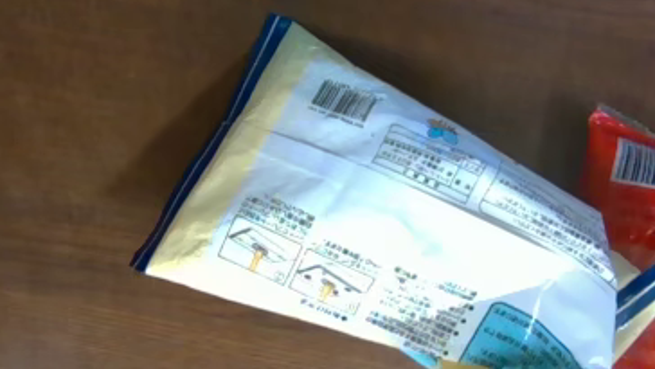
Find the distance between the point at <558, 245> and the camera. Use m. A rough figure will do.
About 0.24 meters.
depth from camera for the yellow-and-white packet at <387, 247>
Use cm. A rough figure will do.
About 24 centimeters.
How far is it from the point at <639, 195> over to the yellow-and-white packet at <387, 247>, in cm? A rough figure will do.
About 12 centimeters.
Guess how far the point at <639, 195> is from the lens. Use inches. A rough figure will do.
About 11 inches.
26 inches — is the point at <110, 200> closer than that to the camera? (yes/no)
Yes.
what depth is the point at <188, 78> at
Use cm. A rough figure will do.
About 28 centimeters.
